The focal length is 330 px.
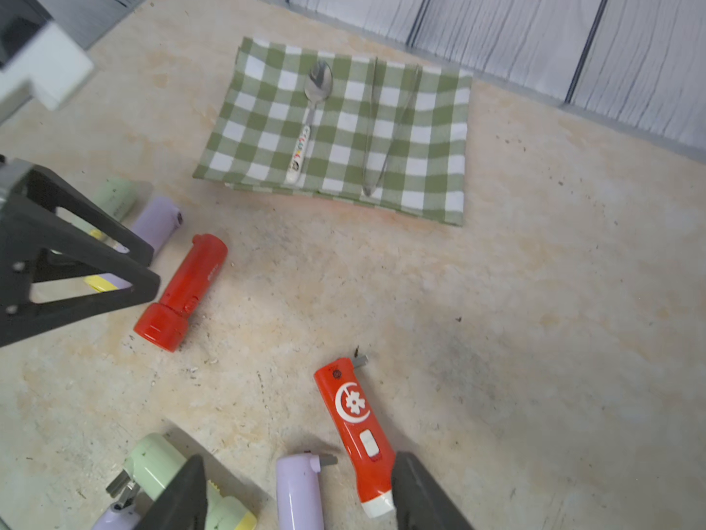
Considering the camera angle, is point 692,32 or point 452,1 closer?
point 692,32

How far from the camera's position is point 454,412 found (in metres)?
0.318

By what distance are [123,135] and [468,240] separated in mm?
462

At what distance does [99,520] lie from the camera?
22.9 cm

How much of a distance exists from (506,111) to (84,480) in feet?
2.002

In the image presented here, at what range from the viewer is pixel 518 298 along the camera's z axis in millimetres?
367

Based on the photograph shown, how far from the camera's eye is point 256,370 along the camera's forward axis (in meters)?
0.313

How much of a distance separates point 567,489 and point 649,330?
0.556 ft

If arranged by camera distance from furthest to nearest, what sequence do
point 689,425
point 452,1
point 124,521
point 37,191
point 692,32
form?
point 452,1
point 692,32
point 689,425
point 124,521
point 37,191

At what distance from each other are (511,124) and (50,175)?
19.08 inches

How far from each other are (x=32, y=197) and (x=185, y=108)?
336mm

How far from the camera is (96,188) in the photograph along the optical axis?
374mm

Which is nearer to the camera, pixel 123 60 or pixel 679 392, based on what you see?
pixel 679 392

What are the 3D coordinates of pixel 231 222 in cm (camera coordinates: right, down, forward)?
(-14.7, -4.7, 37.3)

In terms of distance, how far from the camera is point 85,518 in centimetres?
25.1

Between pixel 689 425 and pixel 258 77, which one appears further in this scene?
pixel 258 77

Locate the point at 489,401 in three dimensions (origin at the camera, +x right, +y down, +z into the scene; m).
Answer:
(0.123, 0.118, 0.325)

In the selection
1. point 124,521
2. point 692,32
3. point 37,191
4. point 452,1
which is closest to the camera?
point 37,191

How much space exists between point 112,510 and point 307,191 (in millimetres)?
329

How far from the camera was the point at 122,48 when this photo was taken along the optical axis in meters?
0.471

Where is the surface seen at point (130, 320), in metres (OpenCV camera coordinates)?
(-0.241, 0.056, 0.318)

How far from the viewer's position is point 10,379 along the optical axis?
28.3cm

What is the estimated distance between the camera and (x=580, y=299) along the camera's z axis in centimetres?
37.3
